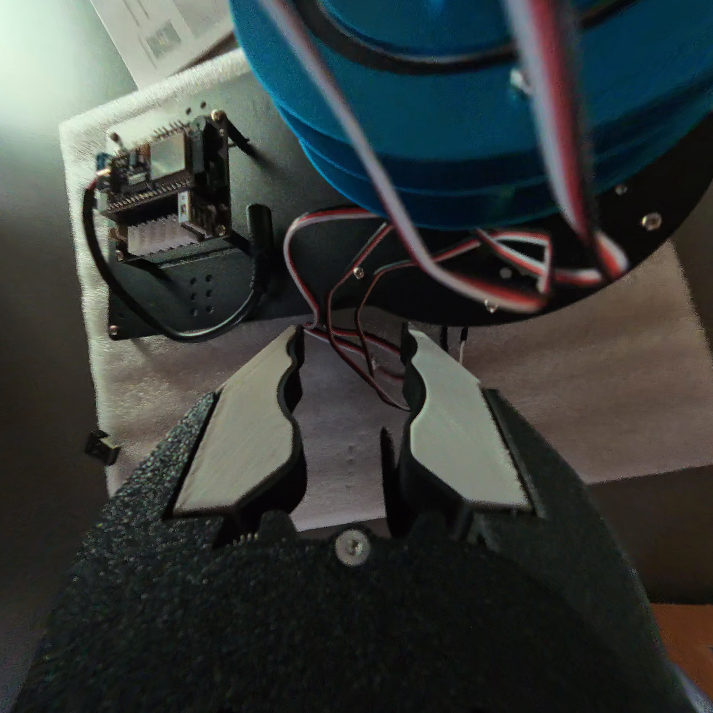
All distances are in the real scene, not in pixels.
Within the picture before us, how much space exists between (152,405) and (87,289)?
8.9 centimetres

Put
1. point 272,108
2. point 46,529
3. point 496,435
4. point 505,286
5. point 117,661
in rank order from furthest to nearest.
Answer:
point 46,529
point 272,108
point 505,286
point 496,435
point 117,661

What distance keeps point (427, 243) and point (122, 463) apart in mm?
207

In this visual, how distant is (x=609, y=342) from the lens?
138 mm

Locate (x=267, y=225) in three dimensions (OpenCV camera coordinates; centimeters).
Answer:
(-4.2, -6.2, 14.1)

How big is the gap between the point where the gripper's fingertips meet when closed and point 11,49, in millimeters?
335

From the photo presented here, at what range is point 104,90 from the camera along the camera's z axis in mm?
202

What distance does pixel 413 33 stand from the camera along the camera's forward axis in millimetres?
62

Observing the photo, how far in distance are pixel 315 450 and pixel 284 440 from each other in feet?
0.282

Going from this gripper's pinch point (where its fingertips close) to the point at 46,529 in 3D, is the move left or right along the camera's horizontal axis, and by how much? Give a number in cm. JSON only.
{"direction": "left", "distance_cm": 18.8}

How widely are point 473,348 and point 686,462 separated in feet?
0.335

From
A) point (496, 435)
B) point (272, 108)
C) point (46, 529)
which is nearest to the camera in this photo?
point (496, 435)

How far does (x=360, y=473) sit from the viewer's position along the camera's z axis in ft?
0.501

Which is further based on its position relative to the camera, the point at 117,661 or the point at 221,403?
the point at 221,403

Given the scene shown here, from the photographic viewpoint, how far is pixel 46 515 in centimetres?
18.4

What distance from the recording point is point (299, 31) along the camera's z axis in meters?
0.067

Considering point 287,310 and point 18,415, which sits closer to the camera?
point 287,310

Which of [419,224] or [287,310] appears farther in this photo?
[287,310]

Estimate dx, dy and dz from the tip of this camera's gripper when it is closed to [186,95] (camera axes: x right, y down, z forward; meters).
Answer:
(-0.107, -0.150, 0.037)

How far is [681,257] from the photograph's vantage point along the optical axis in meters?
0.137

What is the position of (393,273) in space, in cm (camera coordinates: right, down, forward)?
(1.6, -3.6, 13.1)

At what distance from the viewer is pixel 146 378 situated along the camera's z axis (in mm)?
176

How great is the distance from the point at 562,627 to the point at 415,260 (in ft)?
0.360

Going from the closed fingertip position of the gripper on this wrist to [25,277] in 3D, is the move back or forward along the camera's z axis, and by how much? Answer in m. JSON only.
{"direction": "forward", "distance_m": 0.049}

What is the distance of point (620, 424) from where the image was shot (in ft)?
0.446

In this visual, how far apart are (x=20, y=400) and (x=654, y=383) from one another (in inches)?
14.07

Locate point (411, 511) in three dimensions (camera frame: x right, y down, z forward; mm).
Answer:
(27, 76, 146)
